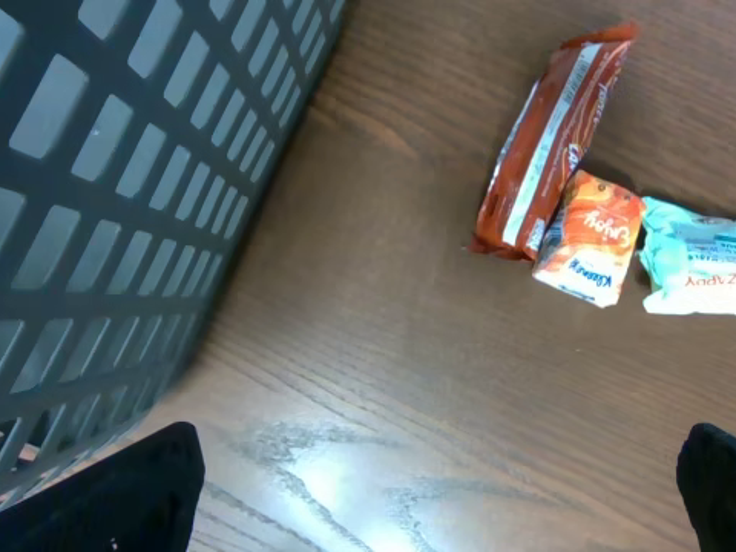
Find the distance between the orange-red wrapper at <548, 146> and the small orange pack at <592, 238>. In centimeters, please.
I'd say 6.4 centimeters.
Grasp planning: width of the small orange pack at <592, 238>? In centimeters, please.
Somewhere near 5.3 centimeters.
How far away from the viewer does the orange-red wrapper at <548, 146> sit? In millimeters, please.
It's 311 millimeters away.
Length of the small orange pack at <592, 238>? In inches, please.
My estimate is 2.9 inches.
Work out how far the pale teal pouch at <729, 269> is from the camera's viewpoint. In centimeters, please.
Depth: 30.0 centimeters.
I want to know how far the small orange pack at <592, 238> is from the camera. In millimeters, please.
About 305 millimeters from the camera.
